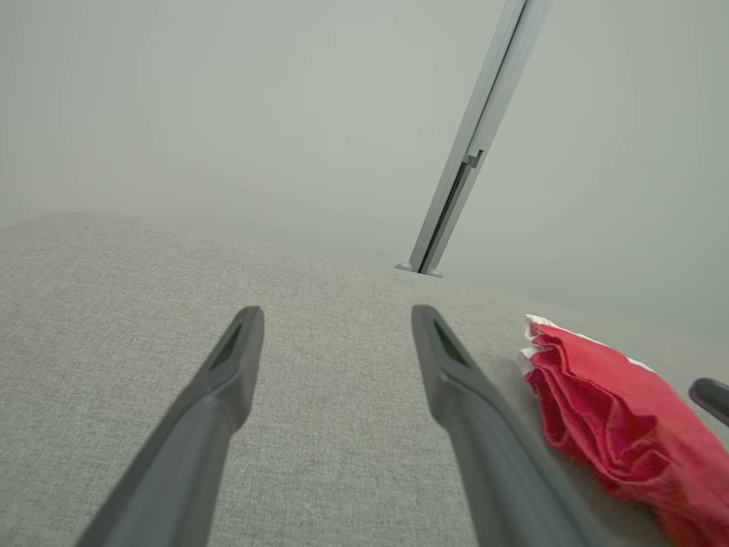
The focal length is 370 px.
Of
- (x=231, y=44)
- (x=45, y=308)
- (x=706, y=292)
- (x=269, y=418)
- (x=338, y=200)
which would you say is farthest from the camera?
(x=706, y=292)

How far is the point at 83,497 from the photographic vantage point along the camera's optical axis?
6.26 inches

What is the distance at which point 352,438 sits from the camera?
0.23m

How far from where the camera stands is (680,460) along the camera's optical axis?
0.734 ft

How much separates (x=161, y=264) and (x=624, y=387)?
1.308ft

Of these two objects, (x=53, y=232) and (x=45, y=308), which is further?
(x=53, y=232)

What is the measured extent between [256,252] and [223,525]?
304mm

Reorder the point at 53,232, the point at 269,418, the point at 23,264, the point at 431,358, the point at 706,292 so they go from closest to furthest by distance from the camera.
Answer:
the point at 431,358 → the point at 269,418 → the point at 23,264 → the point at 53,232 → the point at 706,292

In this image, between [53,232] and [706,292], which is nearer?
[53,232]

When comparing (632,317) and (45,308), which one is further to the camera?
(632,317)

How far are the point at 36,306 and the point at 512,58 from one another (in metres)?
0.78

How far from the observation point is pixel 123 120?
677mm

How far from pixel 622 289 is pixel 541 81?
53.8cm

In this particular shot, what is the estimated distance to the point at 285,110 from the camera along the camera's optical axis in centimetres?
69.6

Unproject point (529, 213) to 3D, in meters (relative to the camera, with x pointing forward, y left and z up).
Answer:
(0.819, -0.351, 0.128)

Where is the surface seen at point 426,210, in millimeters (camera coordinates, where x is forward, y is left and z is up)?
(804, -129, 133)

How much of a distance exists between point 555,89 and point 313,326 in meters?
0.68

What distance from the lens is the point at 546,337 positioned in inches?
11.93

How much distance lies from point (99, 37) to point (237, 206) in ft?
1.19

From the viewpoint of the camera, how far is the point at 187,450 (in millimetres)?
60

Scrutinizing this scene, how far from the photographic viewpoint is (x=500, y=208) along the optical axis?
0.81 meters

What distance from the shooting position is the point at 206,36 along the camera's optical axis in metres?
0.63

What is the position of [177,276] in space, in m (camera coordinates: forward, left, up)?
(0.331, 0.172, -0.003)
